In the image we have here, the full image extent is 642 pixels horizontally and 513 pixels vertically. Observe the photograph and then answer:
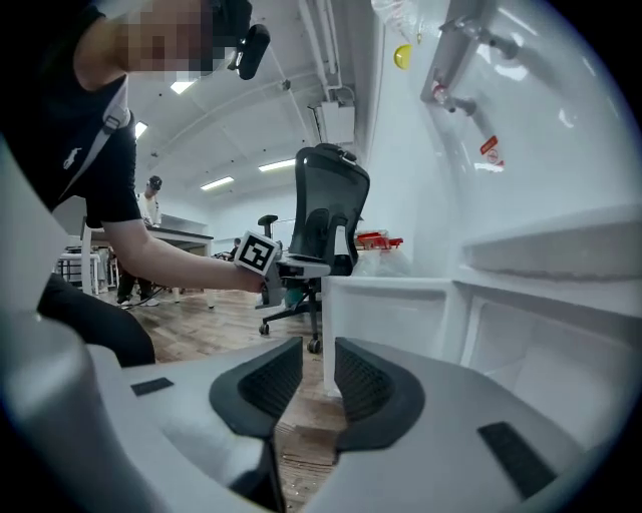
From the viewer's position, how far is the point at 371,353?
0.265 ft

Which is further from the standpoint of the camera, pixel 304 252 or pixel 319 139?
pixel 319 139

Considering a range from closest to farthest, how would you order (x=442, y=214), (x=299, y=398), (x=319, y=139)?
1. (x=299, y=398)
2. (x=442, y=214)
3. (x=319, y=139)

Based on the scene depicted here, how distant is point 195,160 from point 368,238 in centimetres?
472.5

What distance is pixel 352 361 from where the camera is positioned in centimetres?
8.4

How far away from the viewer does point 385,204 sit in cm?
153.3

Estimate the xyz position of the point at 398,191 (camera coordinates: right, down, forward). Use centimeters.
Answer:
(64.2, -58.8, 111.4)

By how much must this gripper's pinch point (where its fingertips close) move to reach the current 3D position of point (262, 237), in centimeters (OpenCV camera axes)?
(-9.9, -9.7, 15.2)

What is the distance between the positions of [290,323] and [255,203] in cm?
455.6

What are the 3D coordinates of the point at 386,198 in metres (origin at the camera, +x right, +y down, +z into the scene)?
(0.702, -0.686, 1.489)

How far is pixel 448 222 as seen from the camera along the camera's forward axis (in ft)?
1.760

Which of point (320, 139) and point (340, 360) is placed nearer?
point (340, 360)

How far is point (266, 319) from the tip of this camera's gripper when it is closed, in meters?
0.927

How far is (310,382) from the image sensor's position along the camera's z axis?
1.511 feet

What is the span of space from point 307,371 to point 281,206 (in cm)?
449.0

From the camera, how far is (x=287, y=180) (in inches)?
169.92

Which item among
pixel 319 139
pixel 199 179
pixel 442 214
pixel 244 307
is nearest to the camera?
pixel 442 214

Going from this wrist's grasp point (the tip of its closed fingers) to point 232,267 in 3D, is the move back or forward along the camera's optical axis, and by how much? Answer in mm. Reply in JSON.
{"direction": "forward", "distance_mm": 166}

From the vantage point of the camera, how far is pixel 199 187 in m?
3.843

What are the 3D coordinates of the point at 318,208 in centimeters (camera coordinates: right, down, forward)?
(-1.5, -27.1, 74.0)

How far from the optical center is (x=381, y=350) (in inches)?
3.25

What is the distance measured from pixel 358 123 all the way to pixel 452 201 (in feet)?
9.261

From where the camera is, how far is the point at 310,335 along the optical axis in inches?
32.70

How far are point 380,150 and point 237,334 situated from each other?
220.9 centimetres

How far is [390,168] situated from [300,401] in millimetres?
1725

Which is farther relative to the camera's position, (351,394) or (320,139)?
(320,139)

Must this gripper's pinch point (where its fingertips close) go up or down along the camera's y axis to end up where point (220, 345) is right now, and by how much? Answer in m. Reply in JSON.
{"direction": "down", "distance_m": 0.409}
